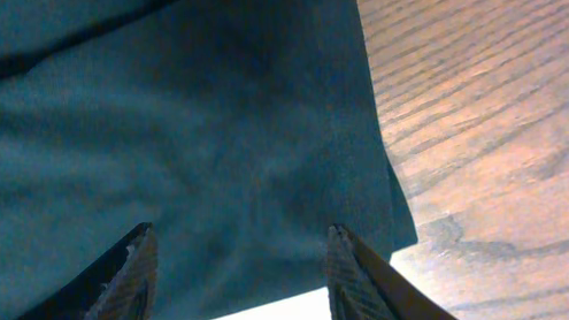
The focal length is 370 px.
[request] Which way must you shift to be aligned with the dark fabric located at (x=123, y=71): left or right?
A: left
B: right
[reply] A
[request] find the forward offset of the dark fabric located at (x=123, y=71) from the fingertips along the gripper's axis
A: 0.073m
B: 0.038m
[reply] A
